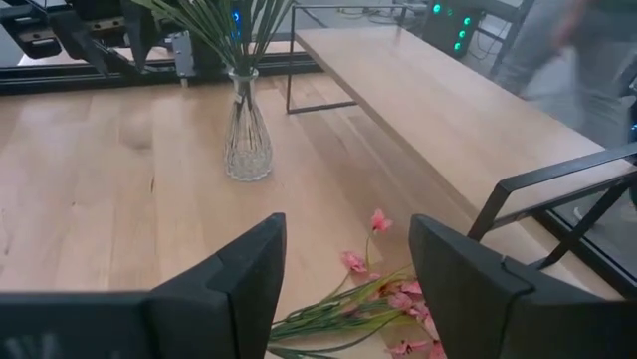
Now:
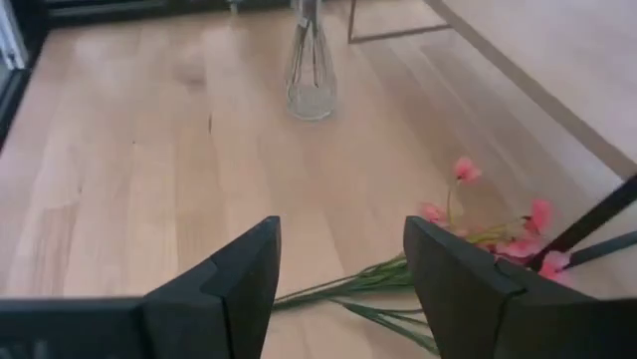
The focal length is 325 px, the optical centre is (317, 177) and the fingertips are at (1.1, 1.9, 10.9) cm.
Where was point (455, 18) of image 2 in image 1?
[359, 98]
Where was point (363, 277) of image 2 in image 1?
[288, 322]
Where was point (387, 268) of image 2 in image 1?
[311, 312]
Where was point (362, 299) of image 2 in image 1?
[285, 343]
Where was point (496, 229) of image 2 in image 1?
[404, 270]
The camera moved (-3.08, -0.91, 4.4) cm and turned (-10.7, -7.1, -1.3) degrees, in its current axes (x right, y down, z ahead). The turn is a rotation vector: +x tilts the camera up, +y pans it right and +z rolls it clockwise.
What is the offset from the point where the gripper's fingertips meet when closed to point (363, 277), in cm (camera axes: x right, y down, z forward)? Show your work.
Match in image 1: (288, 322)
Lens distortion: small
Without the rotation = (288, 322) rotated by (10.7, 7.1, 1.3) degrees = (327, 253)
Shift in x = 327 - 363 = -36 px
Pixels from centre = 327 - 317 = 10 px
Depth = (focal length × move right - pixels from centre × move ahead) / shift = (325 × (-3.08) - 10 × 4.4) / (-36) = (-1001 - 44) / (-36) = -1045 / (-36) = 29.0 cm
Right of the camera = (x - centre x) × depth / focal length = (363 - 317) × 29.0 / 325 = 4.1 cm
Down from the camera = (y - centre y) × depth / focal length = (277 - 177) × 29.0 / 325 = 8.9 cm
From the fingertips = (right, down, depth) - fingertips = (4.1, 8.9, 29.0) - (1.1, 1.9, 10.9) = (3.0, 7.0, 18.1) cm
Would the fingertips close on that exact spot? no
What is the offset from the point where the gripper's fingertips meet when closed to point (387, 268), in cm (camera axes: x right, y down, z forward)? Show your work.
Match in image 1: (311, 312)
Lens distortion: small
Without the rotation = (311, 312) rotated by (10.7, 7.1, 1.3) degrees = (348, 246)
Shift in x = 348 - 387 = -39 px
Pixels from centre = 348 - 317 = 31 px
Depth = (focal length × move right - pixels from centre × move ahead) / shift = (325 × (-3.08) - 31 × 4.4) / (-39) = (-1001 - 136.4) / (-39) = -1137.4 / (-39) = 29.2 cm
Right of the camera = (x - centre x) × depth / focal length = (387 - 317) × 29.2 / 325 = 6.3 cm
Down from the camera = (y - centre y) × depth / focal length = (268 - 177) × 29.2 / 325 = 8.2 cm
From the fingertips = (right, down, depth) - fingertips = (6.3, 8.2, 29.2) - (1.1, 1.9, 10.9) = (5.2, 6.3, 18.3) cm
Would the fingertips close on that exact spot? no
